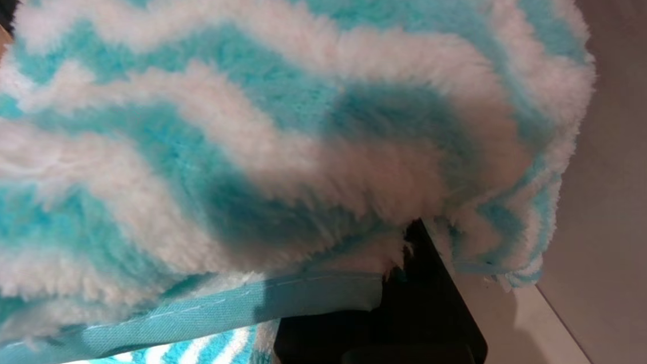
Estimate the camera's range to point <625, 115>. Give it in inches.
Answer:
5.1 in.
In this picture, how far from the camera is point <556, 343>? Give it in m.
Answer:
It's about 0.221 m away.
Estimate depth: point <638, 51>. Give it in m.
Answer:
I'd say 0.117 m.
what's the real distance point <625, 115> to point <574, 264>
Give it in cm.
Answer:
My estimate is 9.3 cm.
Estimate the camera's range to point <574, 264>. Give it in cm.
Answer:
The depth is 18.9 cm.
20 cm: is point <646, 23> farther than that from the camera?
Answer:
No
